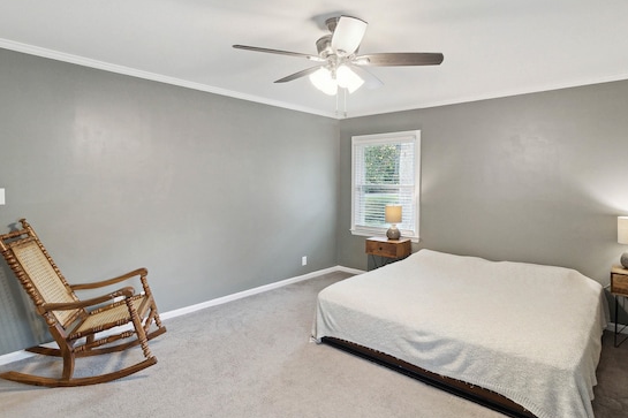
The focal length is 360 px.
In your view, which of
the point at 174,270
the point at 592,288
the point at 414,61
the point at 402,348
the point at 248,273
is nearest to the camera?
the point at 414,61

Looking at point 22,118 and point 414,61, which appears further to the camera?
point 22,118

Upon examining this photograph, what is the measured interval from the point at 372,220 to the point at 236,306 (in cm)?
227

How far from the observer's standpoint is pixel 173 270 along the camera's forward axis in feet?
12.1

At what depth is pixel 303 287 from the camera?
184 inches

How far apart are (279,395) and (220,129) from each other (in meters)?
2.82

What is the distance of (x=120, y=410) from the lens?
7.11 ft

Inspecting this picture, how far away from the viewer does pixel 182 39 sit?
2.63 m

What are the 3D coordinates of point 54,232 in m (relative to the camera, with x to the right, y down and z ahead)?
(-2.11, 0.19, 2.97)

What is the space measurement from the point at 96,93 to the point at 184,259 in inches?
67.6

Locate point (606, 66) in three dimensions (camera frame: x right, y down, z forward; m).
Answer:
(2.49, -1.22, 3.03)

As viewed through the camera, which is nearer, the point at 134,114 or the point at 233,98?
the point at 134,114

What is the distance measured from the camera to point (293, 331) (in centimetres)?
332

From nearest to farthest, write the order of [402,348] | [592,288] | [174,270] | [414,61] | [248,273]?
[414,61] < [402,348] < [592,288] < [174,270] < [248,273]

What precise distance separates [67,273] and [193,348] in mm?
1218

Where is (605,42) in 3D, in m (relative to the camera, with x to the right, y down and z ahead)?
(2.08, -1.19, 2.54)

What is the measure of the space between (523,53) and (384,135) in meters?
2.23

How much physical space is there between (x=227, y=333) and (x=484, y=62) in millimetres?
3248

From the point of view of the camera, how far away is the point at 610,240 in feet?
10.9

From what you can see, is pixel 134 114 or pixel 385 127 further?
pixel 385 127

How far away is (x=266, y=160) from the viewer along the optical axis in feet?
14.8

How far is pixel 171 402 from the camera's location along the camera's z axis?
2247mm

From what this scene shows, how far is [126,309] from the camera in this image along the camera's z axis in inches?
109
